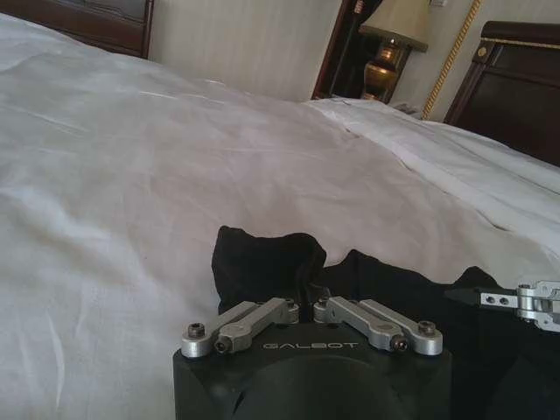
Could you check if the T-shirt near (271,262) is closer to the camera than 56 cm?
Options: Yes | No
Yes
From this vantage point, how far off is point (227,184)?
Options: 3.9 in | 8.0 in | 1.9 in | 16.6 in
16.6 in
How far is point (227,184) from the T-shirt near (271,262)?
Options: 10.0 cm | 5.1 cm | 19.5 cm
19.5 cm
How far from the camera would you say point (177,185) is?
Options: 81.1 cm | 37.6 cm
37.6 cm
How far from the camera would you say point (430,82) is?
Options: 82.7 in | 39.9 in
82.7 in
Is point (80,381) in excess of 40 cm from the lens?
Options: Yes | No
No
